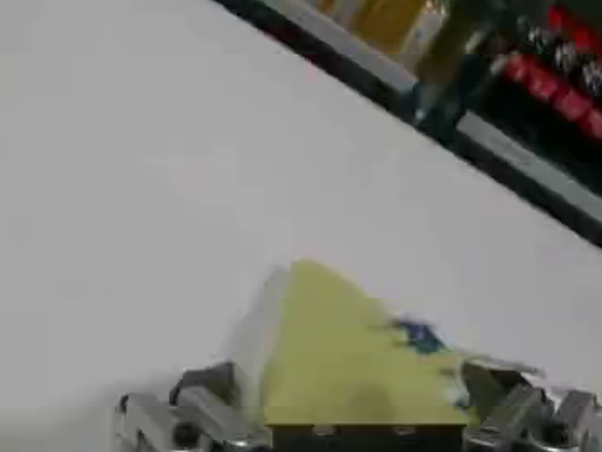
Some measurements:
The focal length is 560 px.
### Tell me if pixel column 548, row 261 is beyond 40 centimetres from the camera. Yes or no?
yes

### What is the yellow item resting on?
A white surface

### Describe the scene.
A wrist or gripper camera looks down at a plain white surface, with metallic gripper fingers at the bottom edge. Between them is a pale yellow, fabric-like item with a dark blue-green patch. Beyond the surface's dark edge, a cluttered area shows red, black and amber colours.

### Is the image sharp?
No, the image is blurry and low in detail.

### How far away from the viewer does the point at pixel column 344, row 351 sit? [centimetres] Answer in a sentence.
It's roughly 28.1 centimetres from the lens.

